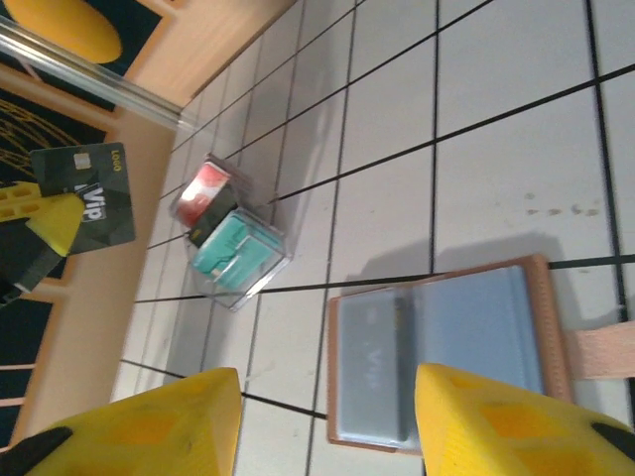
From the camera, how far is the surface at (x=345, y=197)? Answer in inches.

13.4

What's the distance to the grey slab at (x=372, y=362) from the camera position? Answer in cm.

25.9

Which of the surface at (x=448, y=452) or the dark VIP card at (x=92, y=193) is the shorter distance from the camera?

surface at (x=448, y=452)

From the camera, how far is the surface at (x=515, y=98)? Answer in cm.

24.3

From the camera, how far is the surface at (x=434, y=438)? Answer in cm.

7.9

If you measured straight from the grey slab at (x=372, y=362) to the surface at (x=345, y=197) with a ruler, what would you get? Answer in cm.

14.4

